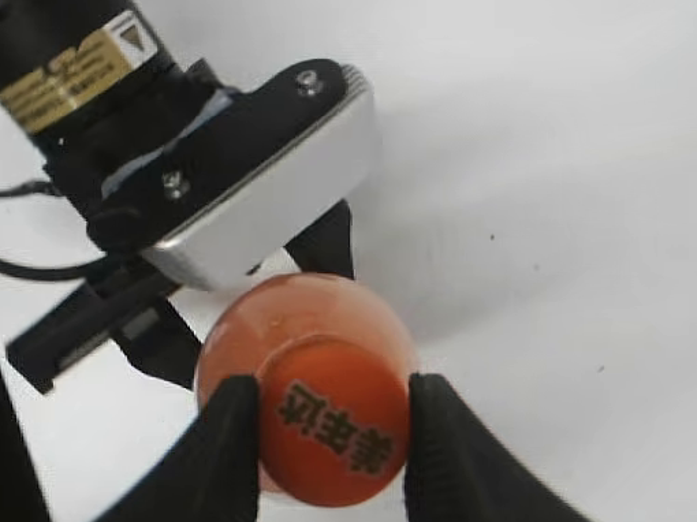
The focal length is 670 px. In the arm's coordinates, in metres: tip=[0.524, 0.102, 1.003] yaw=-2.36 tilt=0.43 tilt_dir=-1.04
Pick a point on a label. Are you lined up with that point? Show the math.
Label: at (112, 52)
Where the gripper would land: (335, 428)
Error right in the picture ≈ -0.054 m
Error up in the picture ≈ 0.095 m
Picture right, in the arm's axes = (cos(yaw), sin(yaw)) = (cos(-2.36), sin(-2.36)) = (-0.710, -0.704)
Picture up, in the arm's axes = (-sin(yaw), cos(yaw)) = (0.704, -0.710)
Move = error right × picture right + error up × picture up = -0.054 × (-0.710, -0.704) + 0.095 × (0.704, -0.710) = (0.105, -0.029) m
New position = tip + move = (0.524, 0.102) + (0.105, -0.029) = (0.629, 0.073) m
Distance to move = √(0.105² + (-0.029)²) = 0.109 m
Lined up (within 0.02 m)? 0.109 ≥ 0.02, so no
